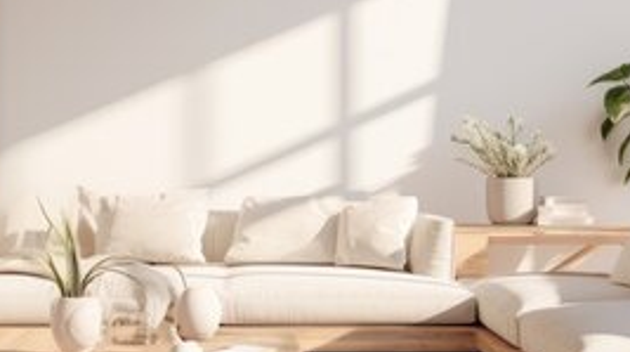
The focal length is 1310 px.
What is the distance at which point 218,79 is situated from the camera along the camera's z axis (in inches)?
292

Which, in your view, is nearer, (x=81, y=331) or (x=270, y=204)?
(x=81, y=331)

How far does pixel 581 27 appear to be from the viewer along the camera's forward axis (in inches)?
297

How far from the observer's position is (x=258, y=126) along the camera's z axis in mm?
7434

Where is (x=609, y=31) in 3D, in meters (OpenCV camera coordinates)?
(1.68, -0.82, 7.57)

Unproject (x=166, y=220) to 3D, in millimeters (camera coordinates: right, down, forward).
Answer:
(-762, 230, 6679)

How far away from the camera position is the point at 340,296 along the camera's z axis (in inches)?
238

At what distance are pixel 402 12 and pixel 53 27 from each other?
1996 millimetres

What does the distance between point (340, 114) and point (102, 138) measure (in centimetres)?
136

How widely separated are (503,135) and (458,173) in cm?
33

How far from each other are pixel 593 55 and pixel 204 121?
7.41 feet

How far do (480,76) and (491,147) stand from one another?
1.69 feet

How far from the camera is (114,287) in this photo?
5925mm

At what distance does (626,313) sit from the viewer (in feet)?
15.3

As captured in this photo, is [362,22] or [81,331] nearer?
[81,331]

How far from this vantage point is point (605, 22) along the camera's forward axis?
24.8 ft

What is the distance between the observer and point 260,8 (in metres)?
7.44

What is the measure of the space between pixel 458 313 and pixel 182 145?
210 centimetres

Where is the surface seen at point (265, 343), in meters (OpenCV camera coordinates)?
(-0.19, 0.63, 4.96)

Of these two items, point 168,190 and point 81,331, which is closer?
point 81,331

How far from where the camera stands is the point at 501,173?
7.15m
